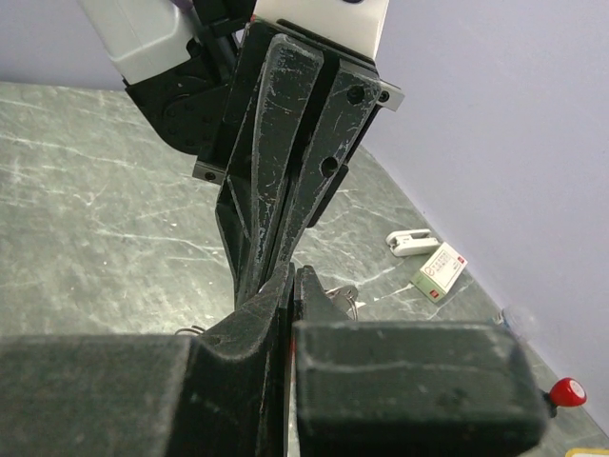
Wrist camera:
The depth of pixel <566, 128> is 57.5 centimetres.
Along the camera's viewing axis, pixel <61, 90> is 58.9 centimetres out.
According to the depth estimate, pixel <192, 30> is 19.4 centimetres from the camera.
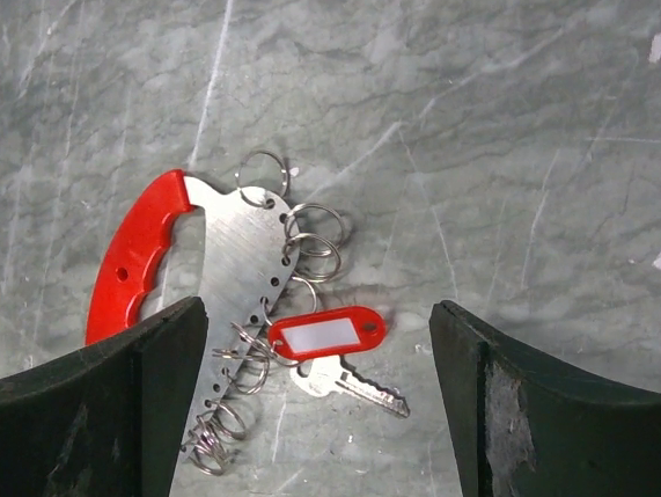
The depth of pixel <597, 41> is 14.4 centimetres.
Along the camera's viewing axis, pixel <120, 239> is 21.6 centimetres out.
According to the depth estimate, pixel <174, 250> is 21.3 centimetres from the camera.
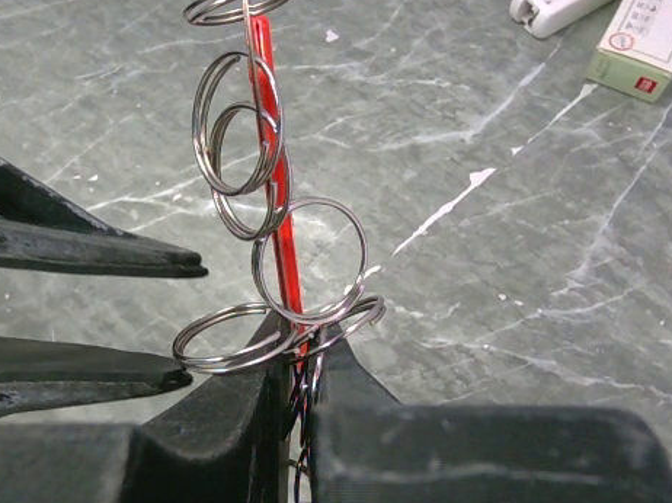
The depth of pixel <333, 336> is 12.4 centimetres.
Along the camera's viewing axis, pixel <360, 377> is 9.8 centimetres out.
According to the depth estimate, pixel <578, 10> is 45.8 centimetres from the camera.
